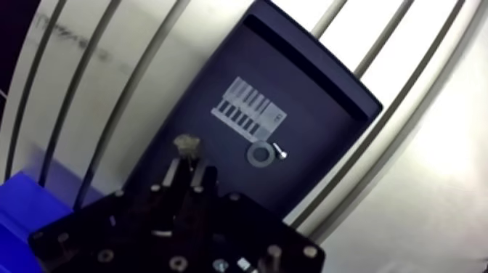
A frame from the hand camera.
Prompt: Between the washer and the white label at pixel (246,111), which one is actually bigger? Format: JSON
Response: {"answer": "white label"}

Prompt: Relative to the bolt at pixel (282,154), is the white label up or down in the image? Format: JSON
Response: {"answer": "up"}

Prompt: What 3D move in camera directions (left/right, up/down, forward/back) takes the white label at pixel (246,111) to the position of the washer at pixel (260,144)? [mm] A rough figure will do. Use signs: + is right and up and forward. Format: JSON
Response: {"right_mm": 11, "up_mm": -26, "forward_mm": 8}

